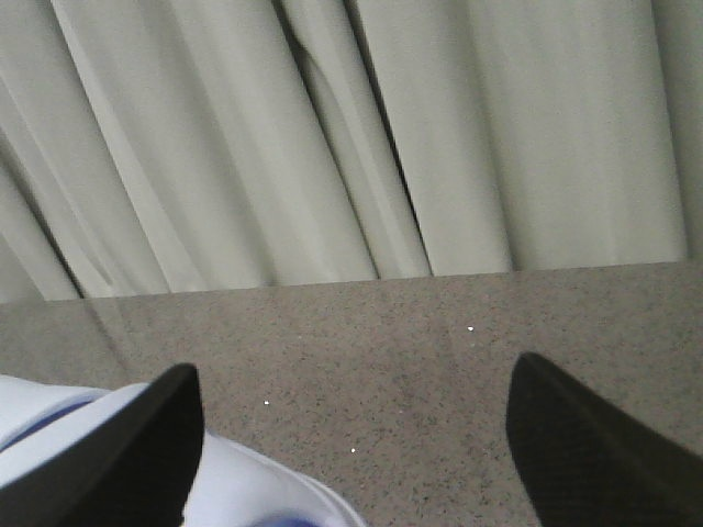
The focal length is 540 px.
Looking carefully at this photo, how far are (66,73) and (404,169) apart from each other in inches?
19.15

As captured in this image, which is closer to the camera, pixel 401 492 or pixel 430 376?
pixel 401 492

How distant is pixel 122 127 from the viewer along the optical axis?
27.64 inches

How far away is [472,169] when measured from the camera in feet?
1.884

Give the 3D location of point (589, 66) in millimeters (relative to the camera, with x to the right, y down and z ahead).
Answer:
(210, -167, 488)

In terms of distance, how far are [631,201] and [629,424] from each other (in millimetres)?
499

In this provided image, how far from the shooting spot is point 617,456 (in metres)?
0.075

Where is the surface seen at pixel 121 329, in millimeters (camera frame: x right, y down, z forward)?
(-343, 114, 792)

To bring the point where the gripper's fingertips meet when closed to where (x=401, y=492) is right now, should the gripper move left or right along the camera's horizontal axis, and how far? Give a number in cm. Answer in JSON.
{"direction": "right", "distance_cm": 3.2}

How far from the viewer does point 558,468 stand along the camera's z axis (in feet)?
0.306

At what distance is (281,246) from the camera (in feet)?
2.471

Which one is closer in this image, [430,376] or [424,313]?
[430,376]

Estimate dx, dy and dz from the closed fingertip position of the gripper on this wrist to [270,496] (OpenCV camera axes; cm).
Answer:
(-3.0, 5.2, 6.8)

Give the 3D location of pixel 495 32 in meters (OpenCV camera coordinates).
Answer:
(0.138, -0.216, 0.531)

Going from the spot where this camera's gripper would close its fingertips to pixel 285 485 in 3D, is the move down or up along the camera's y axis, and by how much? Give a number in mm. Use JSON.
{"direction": "down", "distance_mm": 54}

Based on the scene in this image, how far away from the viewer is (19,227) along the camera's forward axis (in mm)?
928

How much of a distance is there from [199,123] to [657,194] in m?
0.536

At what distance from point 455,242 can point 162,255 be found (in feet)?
1.492

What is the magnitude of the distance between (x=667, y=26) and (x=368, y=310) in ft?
1.301

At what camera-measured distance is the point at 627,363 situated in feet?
1.405

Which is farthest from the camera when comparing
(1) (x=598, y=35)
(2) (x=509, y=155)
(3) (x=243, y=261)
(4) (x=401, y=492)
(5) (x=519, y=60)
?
(3) (x=243, y=261)

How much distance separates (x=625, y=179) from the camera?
0.516 metres

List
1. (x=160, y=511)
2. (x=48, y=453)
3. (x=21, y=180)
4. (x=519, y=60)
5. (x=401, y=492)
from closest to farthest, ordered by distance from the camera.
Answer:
(x=160, y=511) < (x=48, y=453) < (x=401, y=492) < (x=519, y=60) < (x=21, y=180)

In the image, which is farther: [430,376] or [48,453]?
[430,376]

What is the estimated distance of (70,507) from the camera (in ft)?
0.217

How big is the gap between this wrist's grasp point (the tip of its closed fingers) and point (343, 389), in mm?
403

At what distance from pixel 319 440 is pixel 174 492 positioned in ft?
1.233
